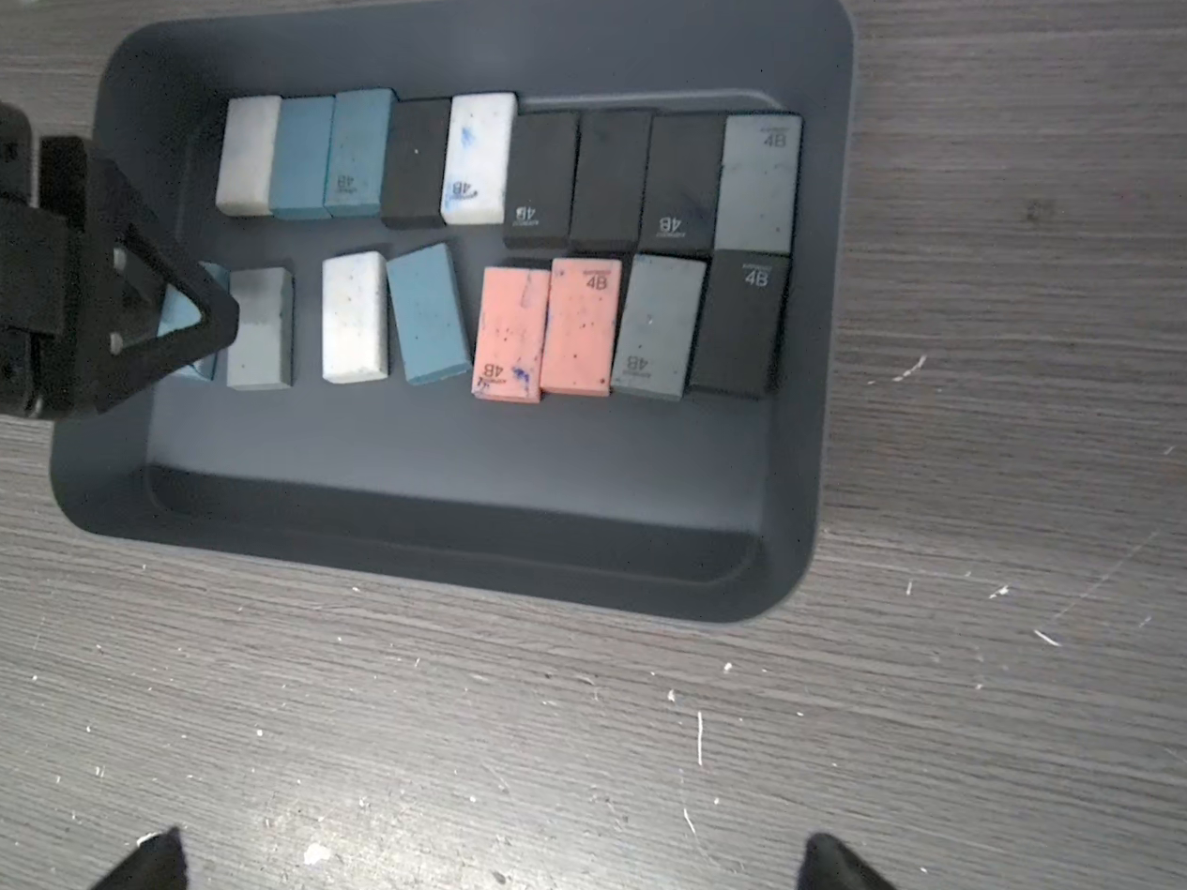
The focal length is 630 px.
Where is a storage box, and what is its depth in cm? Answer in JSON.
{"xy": [462, 531], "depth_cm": 24.3}
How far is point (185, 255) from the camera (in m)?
0.21
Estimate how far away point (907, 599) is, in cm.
20.6
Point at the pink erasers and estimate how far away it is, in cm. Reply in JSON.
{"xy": [579, 327], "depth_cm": 22.6}
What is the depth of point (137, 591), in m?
0.28
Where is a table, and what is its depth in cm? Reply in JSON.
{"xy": [511, 765], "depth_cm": 23.4}
